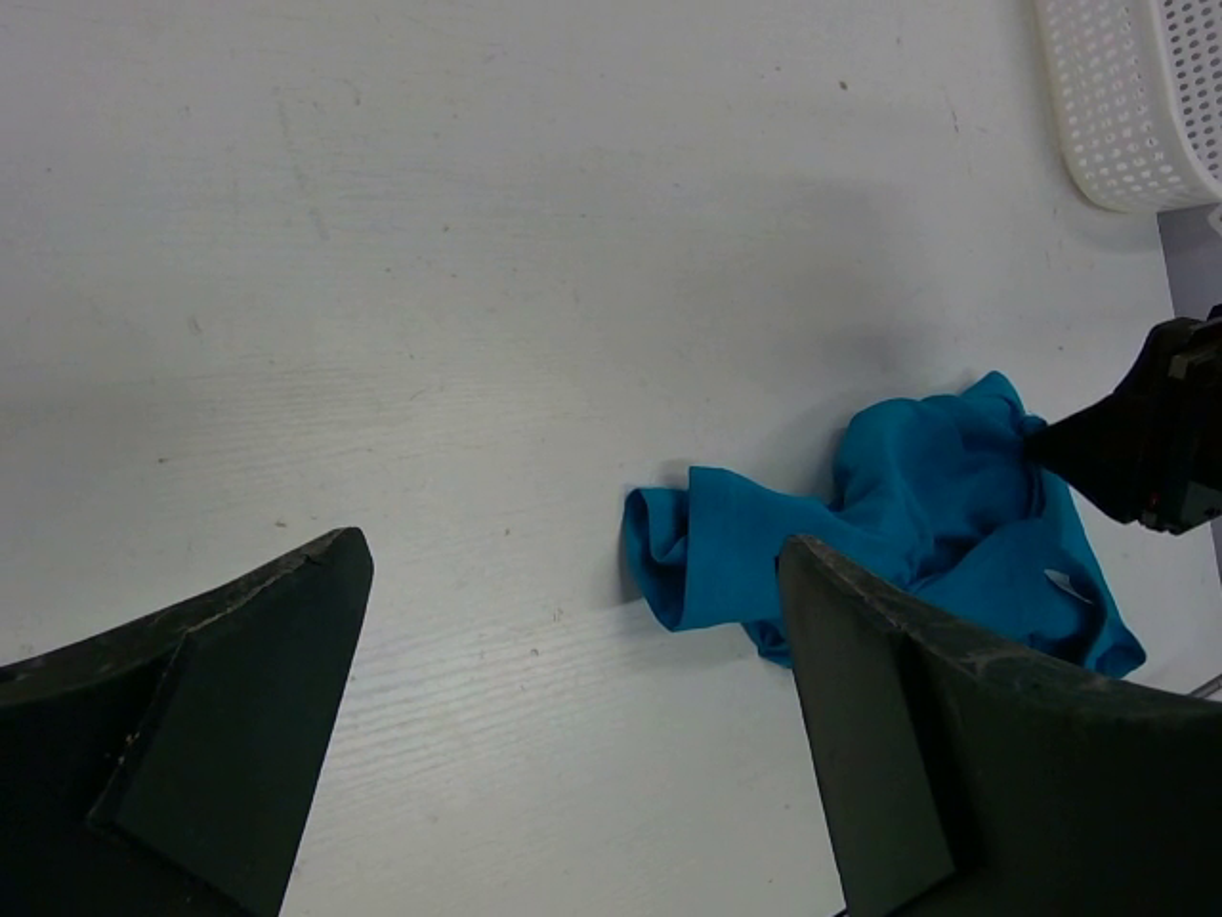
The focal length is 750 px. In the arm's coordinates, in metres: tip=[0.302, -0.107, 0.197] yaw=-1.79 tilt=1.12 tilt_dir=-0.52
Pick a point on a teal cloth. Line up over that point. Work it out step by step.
Teal cloth: at (940, 507)
Going straight down, the gripper lands at: (360, 564)
Gap right in the picture ≈ 0.298 m
Gap up in the picture ≈ 0.033 m
Picture right, in the arm's axes = (cos(yaw), sin(yaw)) = (cos(-1.79), sin(-1.79)) = (-0.217, -0.976)
Picture up, in the arm's axes = (-sin(yaw), cos(yaw)) = (0.976, -0.217)
Move = gap right × picture right + gap up × picture up = 0.298 × (-0.217, -0.976) + 0.033 × (0.976, -0.217) = (-0.032, -0.298) m
New position = tip + move = (0.302, -0.107) + (-0.032, -0.298) = (0.270, -0.405) m
Length of the move = √((-0.032)² + (-0.298)²) = 0.300 m
Lined up before moving (within 0.02 m)? 0.300 ≥ 0.02, so no
